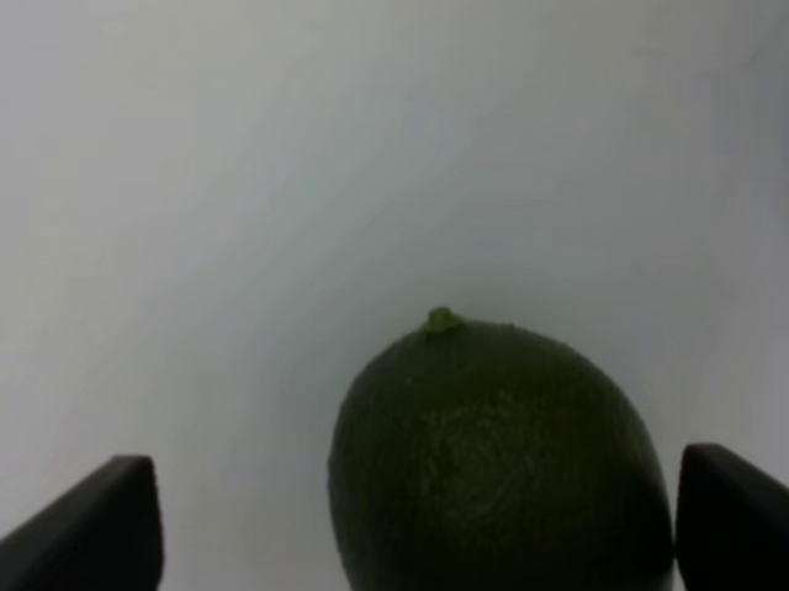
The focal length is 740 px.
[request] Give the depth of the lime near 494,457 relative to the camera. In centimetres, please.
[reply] 10.3 cm
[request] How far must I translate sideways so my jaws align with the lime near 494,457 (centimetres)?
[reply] 0.9 cm to the right
